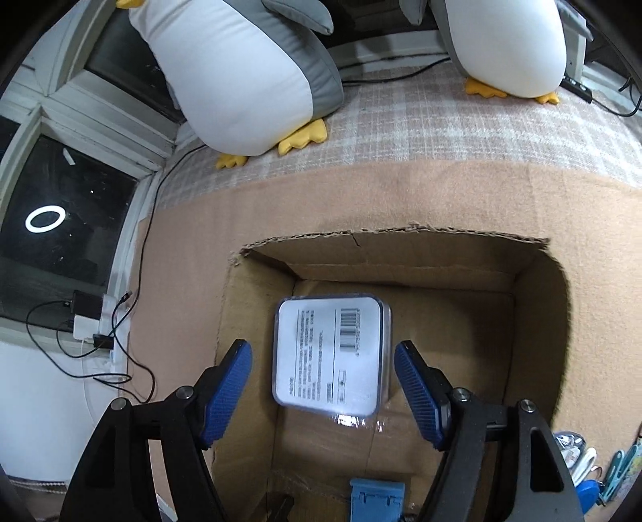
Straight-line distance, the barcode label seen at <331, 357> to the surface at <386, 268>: 6 cm.
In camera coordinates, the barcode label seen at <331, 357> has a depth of 13 cm.
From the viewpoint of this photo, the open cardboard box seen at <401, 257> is 12 cm away.
